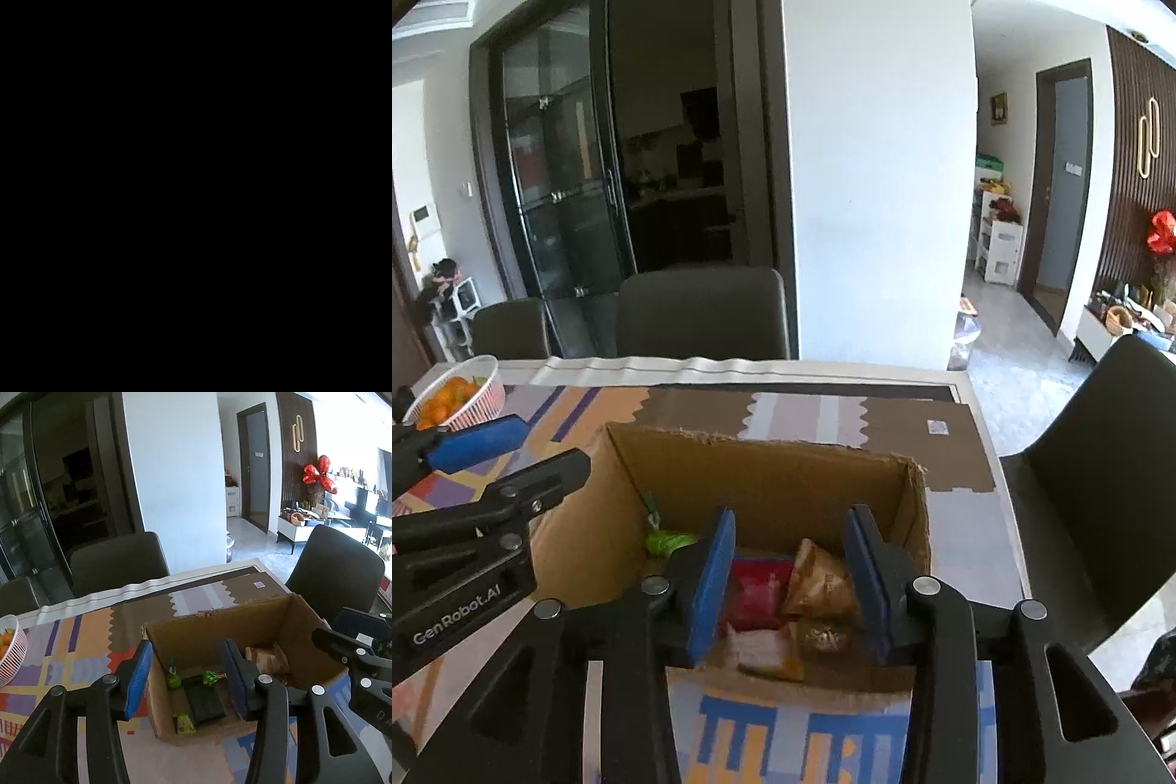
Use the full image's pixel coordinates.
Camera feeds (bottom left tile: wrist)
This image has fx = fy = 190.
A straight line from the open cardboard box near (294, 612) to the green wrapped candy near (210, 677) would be 17.4 centimetres long.
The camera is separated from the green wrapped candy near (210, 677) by 28.5 centimetres.
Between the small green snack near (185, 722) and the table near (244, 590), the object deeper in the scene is the table.
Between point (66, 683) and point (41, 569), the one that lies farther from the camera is point (41, 569).
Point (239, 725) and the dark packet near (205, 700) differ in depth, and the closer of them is point (239, 725).
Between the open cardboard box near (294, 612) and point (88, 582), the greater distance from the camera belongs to point (88, 582).
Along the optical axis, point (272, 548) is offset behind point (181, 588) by 177.1 centimetres.
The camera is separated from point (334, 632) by 10.4 centimetres.
